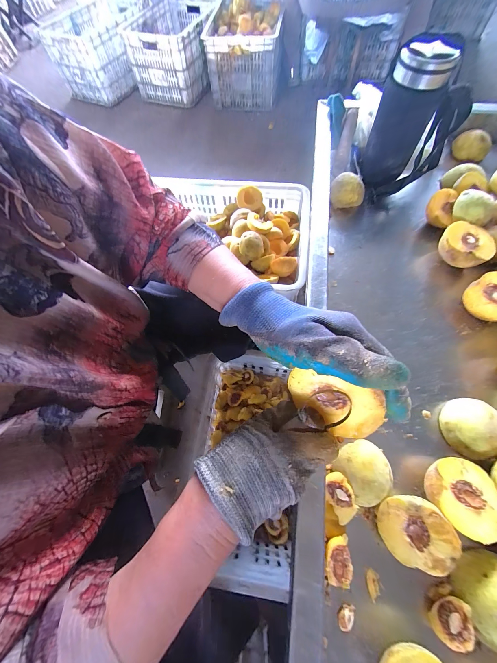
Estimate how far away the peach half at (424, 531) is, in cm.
24.8
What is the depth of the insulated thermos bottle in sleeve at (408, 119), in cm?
40.9
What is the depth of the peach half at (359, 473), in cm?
27.5
